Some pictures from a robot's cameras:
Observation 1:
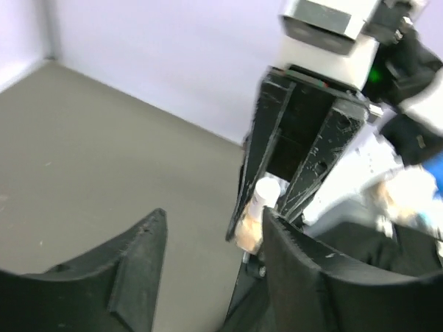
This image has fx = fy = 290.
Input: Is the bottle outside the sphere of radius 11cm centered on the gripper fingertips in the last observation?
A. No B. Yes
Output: A
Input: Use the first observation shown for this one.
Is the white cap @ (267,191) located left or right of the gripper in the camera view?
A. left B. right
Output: B
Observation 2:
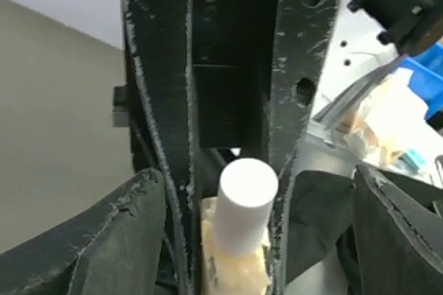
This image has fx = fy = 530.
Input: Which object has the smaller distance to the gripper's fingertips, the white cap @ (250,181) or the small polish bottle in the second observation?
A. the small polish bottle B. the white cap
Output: B
